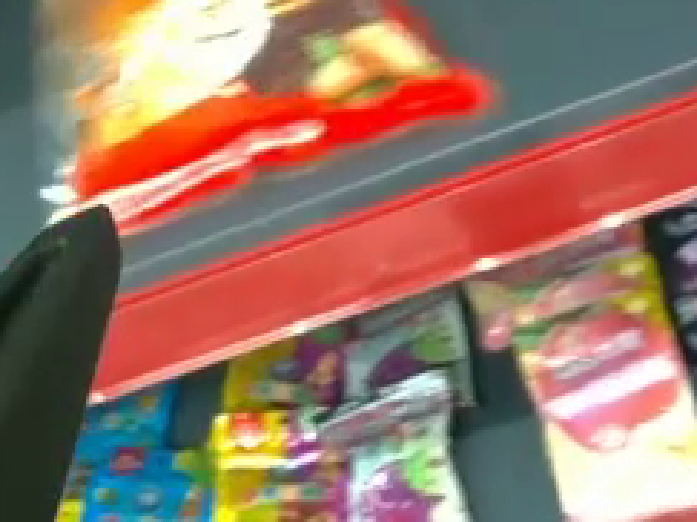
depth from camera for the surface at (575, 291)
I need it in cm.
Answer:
It's roughly 73.0 cm from the lens.
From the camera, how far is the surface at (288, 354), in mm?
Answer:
Around 822 mm.
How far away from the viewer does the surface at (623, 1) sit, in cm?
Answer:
Somewhere near 35.9 cm.
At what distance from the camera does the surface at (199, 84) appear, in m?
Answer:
0.363 m from the camera.
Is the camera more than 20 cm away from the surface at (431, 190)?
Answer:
yep
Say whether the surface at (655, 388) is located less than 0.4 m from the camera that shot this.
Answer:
nope
